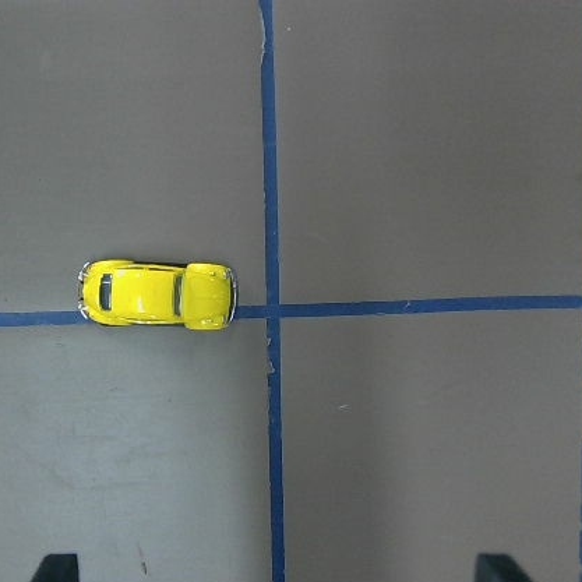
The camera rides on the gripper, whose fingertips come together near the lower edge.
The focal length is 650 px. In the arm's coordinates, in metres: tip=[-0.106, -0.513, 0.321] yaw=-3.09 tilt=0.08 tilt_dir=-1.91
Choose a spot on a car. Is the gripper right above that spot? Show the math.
Car: at (120, 292)
Where the gripper would land: (229, 396)
Gap right in the picture ≈ -0.074 m
Gap up in the picture ≈ 0.079 m
Picture right, in the arm's axes = (cos(yaw), sin(yaw)) = (cos(-3.09), sin(-3.09)) = (-0.999, -0.052)
Picture up, in the arm's axes = (-sin(yaw), cos(yaw)) = (0.052, -0.999)
Move = gap right × picture right + gap up × picture up = -0.074 × (-0.999, -0.052) + 0.079 × (0.052, -0.999) = (0.078, -0.075) m
Target = tip + move = (-0.106, -0.513) + (0.078, -0.075) = (-0.028, -0.588) m
Length of the move = √(0.078² + (-0.075)²) = 0.108 m
Lined up (within 0.02 m)? 0.108 ≥ 0.02, so no
